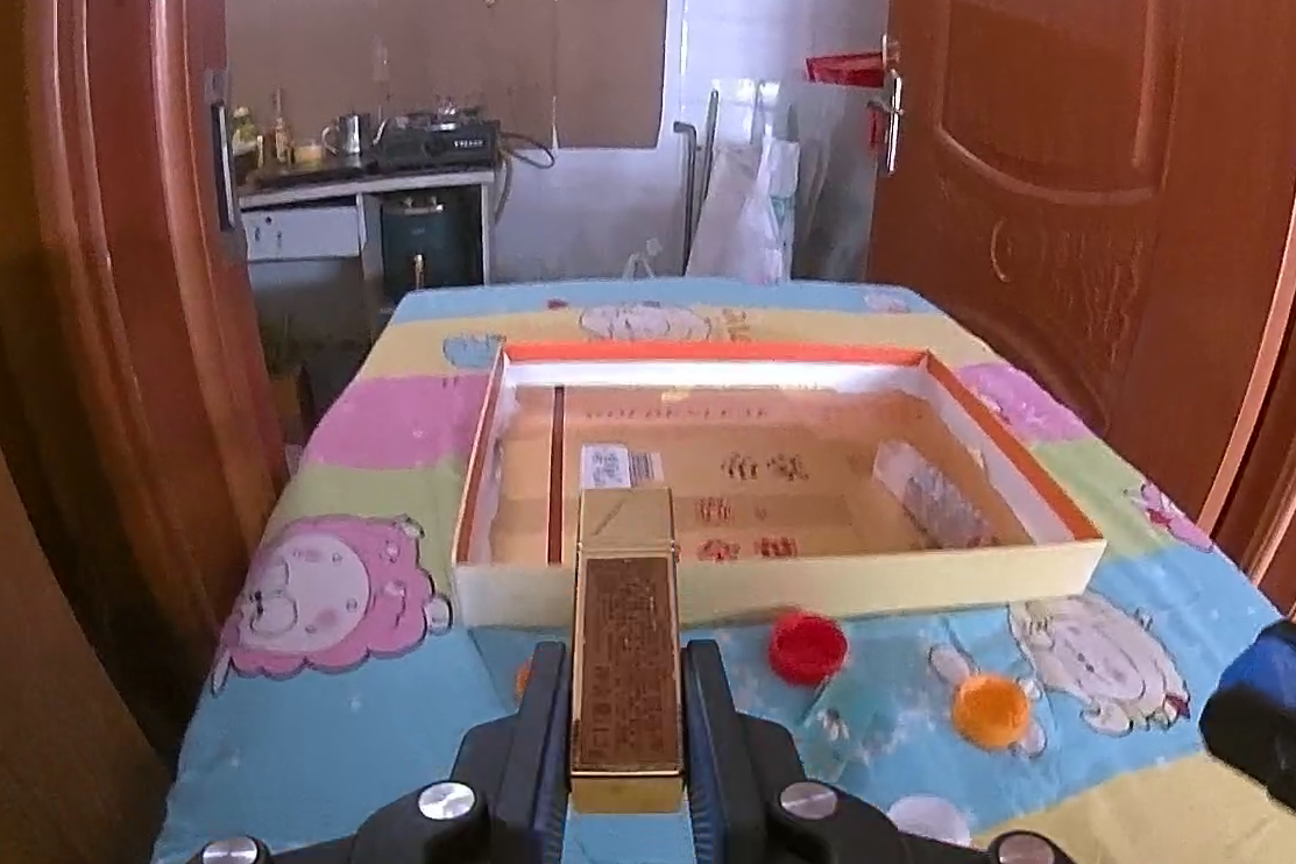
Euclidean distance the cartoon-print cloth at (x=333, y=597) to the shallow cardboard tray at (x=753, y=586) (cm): 18
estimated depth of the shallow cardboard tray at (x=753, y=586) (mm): 277
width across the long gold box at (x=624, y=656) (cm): 2
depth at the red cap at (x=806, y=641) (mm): 270
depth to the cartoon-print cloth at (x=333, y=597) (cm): 29
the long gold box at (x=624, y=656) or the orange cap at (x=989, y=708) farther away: orange cap
